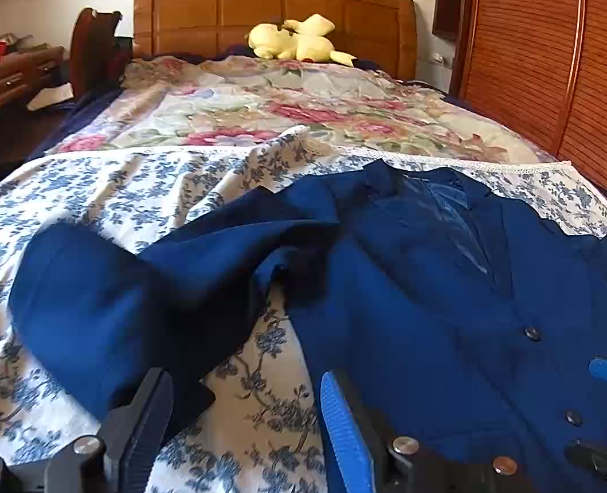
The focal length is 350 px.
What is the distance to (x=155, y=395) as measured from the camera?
0.089 m

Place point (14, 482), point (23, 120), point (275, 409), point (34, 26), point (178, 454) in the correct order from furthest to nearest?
point (34, 26) > point (23, 120) > point (275, 409) > point (178, 454) > point (14, 482)

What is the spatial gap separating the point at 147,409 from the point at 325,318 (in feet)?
0.682

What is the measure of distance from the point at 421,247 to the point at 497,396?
0.210 metres

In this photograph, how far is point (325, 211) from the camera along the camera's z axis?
411 mm

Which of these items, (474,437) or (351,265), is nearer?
(474,437)

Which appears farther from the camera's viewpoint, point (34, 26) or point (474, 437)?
point (34, 26)

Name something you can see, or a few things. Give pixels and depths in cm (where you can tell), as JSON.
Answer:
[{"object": "wooden headboard", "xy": [275, 8], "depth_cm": 146.0}, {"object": "yellow plush toy", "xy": [298, 40], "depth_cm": 142.0}, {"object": "slatted wardrobe", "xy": [596, 49]}]

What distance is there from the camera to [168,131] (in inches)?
26.83

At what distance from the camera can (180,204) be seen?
397 mm

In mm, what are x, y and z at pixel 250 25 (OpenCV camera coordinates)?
(-210, -1091, 1469)

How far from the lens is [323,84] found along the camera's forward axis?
1294 mm

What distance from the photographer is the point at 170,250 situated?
305 mm

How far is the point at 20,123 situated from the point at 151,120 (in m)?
0.765

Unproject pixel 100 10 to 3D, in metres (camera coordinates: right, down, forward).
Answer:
(-0.973, -1.286, 1.307)

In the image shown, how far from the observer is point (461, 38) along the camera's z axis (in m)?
1.367

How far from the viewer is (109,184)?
44.1 centimetres

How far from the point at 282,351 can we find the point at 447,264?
22.9 centimetres
